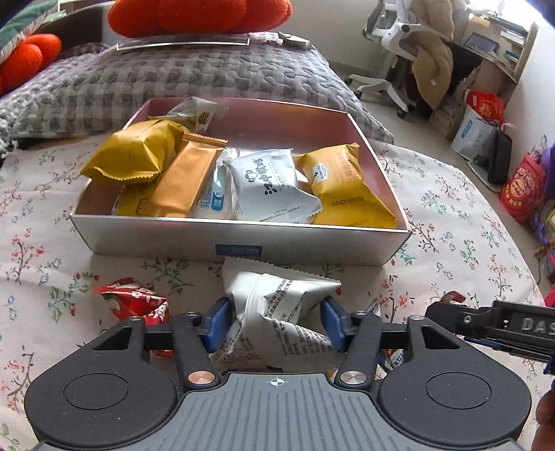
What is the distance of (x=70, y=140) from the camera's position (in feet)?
0.820

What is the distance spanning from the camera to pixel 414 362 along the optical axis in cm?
6.0

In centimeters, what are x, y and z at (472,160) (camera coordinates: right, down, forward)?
(125.2, -50.9, 126.9)

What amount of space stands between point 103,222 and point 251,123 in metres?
0.217

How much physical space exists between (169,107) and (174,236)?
19.8 cm

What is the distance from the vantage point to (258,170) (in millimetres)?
194

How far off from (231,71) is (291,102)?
0.300ft

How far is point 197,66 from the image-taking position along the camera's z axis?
27.8 centimetres

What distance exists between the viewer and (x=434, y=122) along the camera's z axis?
151.8 cm

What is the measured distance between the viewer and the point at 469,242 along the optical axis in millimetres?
265

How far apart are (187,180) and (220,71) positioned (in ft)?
0.650

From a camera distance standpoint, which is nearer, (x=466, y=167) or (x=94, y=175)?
(x=94, y=175)

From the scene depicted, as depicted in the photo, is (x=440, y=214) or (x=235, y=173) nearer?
(x=235, y=173)

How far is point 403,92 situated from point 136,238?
6.621 ft

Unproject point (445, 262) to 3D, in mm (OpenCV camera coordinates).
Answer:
(177, 24, 233)

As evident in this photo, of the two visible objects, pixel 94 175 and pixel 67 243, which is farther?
pixel 67 243

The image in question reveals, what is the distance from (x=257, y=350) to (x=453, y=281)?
0.217 m

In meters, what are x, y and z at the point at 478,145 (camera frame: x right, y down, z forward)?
(1.242, -0.580, 1.175)

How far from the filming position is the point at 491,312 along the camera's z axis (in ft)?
0.354

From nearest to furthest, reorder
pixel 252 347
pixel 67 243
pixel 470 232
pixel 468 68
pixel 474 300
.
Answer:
pixel 252 347 < pixel 67 243 < pixel 474 300 < pixel 470 232 < pixel 468 68

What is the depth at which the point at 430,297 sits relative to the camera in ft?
0.661

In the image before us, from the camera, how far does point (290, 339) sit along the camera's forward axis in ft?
0.364

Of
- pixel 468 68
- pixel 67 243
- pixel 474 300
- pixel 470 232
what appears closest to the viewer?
pixel 67 243
